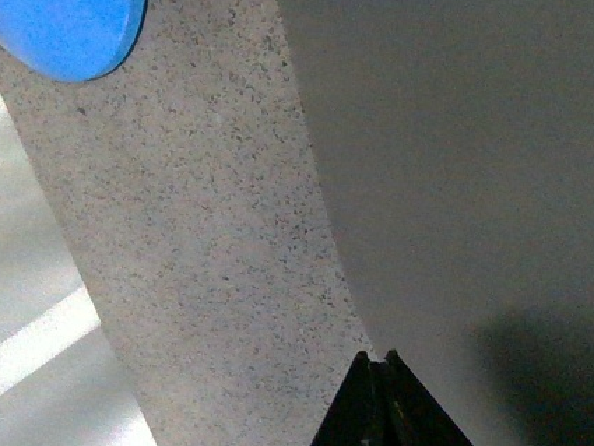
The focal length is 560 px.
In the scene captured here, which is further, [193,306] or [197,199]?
[193,306]

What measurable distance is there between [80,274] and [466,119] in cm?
31.2

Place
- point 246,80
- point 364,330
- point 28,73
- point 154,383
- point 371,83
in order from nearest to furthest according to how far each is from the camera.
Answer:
point 371,83 → point 246,80 → point 364,330 → point 28,73 → point 154,383

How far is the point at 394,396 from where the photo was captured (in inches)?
3.22

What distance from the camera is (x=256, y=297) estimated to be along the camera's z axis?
31.2 centimetres

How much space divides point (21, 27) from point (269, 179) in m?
0.15

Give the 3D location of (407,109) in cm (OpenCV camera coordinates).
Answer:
(4.2, -4.2, 21.1)

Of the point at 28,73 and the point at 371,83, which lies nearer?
the point at 371,83

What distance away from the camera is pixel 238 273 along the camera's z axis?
311mm

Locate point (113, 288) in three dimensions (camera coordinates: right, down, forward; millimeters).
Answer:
(-127, 46, 392)

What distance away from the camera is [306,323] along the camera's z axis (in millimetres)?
299

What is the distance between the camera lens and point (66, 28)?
27.5cm

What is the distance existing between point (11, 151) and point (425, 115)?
29.3cm

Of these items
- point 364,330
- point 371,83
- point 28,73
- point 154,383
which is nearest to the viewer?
point 371,83

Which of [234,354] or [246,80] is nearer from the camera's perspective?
[246,80]

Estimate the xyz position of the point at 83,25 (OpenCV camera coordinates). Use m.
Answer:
(-0.100, -0.092, 0.270)

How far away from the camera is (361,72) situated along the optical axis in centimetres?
21.5

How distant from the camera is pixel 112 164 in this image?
0.33m

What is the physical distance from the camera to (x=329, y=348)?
0.976 ft

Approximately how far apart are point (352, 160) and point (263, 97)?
0.169ft

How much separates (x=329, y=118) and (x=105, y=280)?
23.4 cm

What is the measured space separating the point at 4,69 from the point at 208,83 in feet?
0.54

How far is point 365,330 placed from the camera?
278 mm
